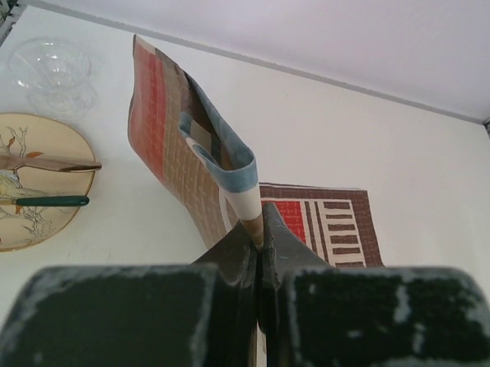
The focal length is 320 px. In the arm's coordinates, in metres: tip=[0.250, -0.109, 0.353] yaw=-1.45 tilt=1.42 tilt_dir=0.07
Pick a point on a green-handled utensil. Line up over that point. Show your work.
Green-handled utensil: pixel (58, 200)
Where the gripper would land: (182, 308)
Error right in the image ≈ -0.177 m
Error up in the image ≈ 0.118 m
Image right, in the arm's axes = (cos(yaw), sin(yaw)) = (cos(-1.45), sin(-1.45)) = (0.121, -0.993)
Image up, in the arm's axes = (-sin(yaw), cos(yaw)) = (0.993, 0.121)
Move = error right × image right + error up × image up = -0.177 × (0.121, -0.993) + 0.118 × (0.993, 0.121) = (0.096, 0.190) m
New position = tip + move = (0.250, -0.109) + (0.096, 0.190) = (0.346, 0.081) m
Length of the move = √(0.096² + 0.190²) = 0.213 m
Lined up before the move (within 0.02 m)? 0.213 ≥ 0.02, so no
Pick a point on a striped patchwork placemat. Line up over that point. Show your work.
Striped patchwork placemat: pixel (330, 219)
Where the gripper would land: (182, 308)
Error right in the image ≈ 0.239 m
Error up in the image ≈ 0.157 m
Image right, in the arm's axes = (cos(yaw), sin(yaw)) = (cos(-1.45), sin(-1.45)) = (0.121, -0.993)
Image up, in the arm's axes = (-sin(yaw), cos(yaw)) = (0.993, 0.121)
Move = error right × image right + error up × image up = 0.239 × (0.121, -0.993) + 0.157 × (0.993, 0.121) = (0.185, -0.218) m
New position = tip + move = (0.250, -0.109) + (0.185, -0.218) = (0.435, -0.327) m
Length of the move = √(0.185² + (-0.218)²) = 0.286 m
Lined up before the move (within 0.02 m)? 0.286 ≥ 0.02, so no
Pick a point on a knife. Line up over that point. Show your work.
Knife: pixel (8, 161)
Where the gripper would land: (182, 308)
Error right in the image ≈ -0.256 m
Error up in the image ≈ 0.172 m
Image right, in the arm's axes = (cos(yaw), sin(yaw)) = (cos(-1.45), sin(-1.45)) = (0.121, -0.993)
Image up, in the arm's axes = (-sin(yaw), cos(yaw)) = (0.993, 0.121)
Move = error right × image right + error up × image up = -0.256 × (0.121, -0.993) + 0.172 × (0.993, 0.121) = (0.140, 0.275) m
New position = tip + move = (0.250, -0.109) + (0.140, 0.275) = (0.390, 0.166) m
Length of the move = √(0.140² + 0.275²) = 0.309 m
Lined up before the move (within 0.02 m)? 0.309 ≥ 0.02, so no
